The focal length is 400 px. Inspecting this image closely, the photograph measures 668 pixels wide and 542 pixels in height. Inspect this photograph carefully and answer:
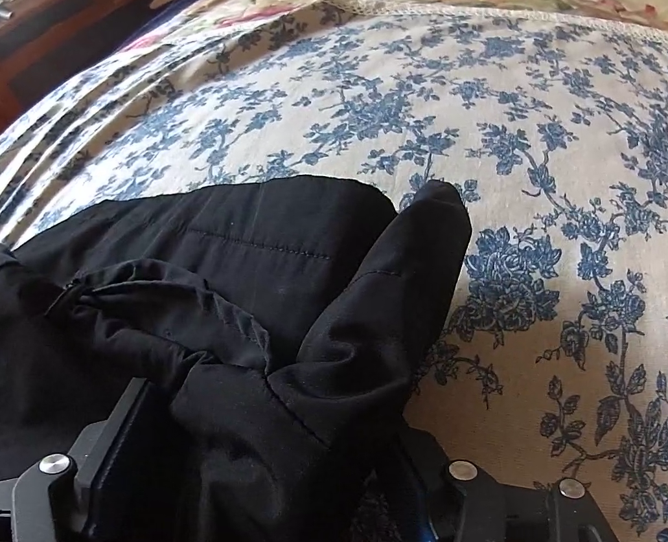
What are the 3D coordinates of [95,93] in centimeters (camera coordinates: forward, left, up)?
(46.9, 33.8, 27.1)

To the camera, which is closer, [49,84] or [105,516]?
[105,516]

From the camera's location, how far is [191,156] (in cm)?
29.6

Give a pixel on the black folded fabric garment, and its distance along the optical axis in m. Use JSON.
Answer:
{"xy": [164, 322], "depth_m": 0.139}

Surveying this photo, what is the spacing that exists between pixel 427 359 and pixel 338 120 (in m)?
0.202

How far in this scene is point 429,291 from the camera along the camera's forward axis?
4.38 inches

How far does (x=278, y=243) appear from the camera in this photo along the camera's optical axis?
150 mm

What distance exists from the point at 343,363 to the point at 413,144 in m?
0.197

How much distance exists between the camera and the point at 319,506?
7.9 centimetres

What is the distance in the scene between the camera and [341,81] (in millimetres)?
335

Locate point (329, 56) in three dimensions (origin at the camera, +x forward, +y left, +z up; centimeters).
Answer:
(38.4, -0.4, 22.8)

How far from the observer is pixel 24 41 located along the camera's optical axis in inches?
33.21

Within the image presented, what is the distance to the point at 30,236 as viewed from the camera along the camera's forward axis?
27.2 centimetres

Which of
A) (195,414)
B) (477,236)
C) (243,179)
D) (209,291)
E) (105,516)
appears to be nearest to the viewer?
(105,516)

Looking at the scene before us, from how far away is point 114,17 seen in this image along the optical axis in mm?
1153

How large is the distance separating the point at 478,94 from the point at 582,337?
217 millimetres

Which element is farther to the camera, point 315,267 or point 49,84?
point 49,84
